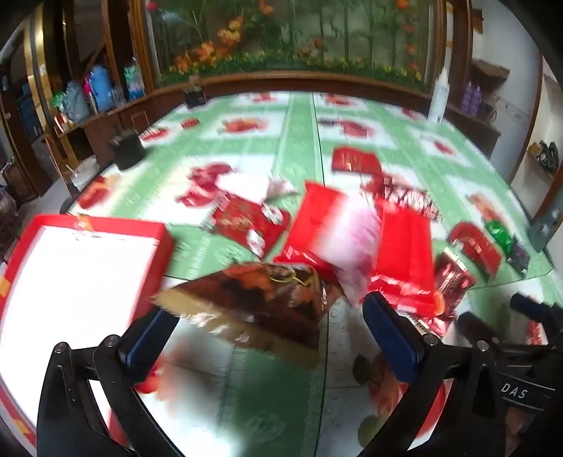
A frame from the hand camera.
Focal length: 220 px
**Estimate how far from the lens the dark cup @ [127, 150] is. Answer in centimetres.**
28.2 centimeters.

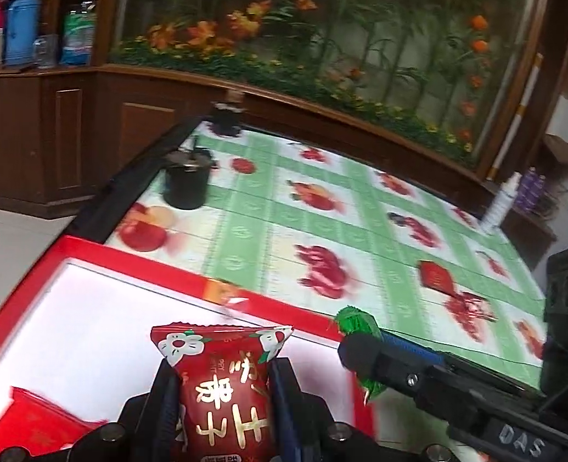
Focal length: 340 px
**Estimate how far from the lens the red box @ [109, 255] is. Answer in centimetres.**
24.8 centimeters.

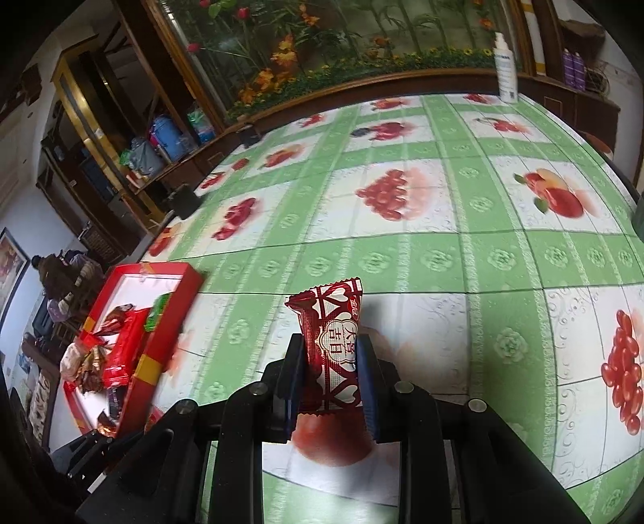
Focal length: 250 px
**Estimate how far from the lens the shiny green-and-white fruit-print tablecloth @ [442, 242] is. Answer in centimetres.**
18.3 centimeters.

